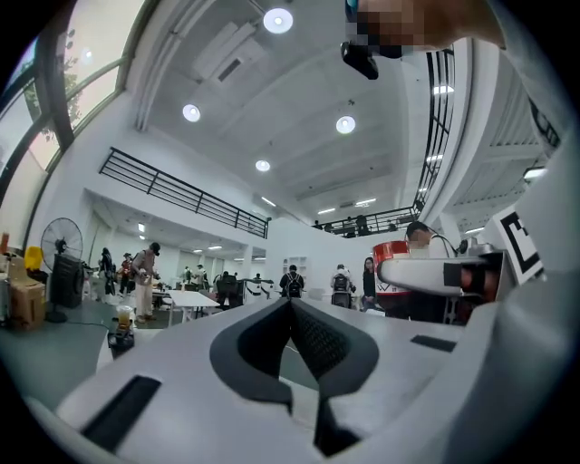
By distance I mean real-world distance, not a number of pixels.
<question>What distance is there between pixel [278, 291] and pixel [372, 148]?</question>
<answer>about 677cm</answer>
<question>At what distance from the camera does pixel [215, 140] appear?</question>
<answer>about 443cm</answer>
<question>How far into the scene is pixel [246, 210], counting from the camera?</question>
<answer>about 563cm</answer>
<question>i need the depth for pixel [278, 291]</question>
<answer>about 464cm</answer>
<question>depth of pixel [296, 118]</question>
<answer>about 395cm</answer>
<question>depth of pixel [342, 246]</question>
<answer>about 423cm</answer>
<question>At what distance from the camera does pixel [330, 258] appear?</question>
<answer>about 425cm</answer>
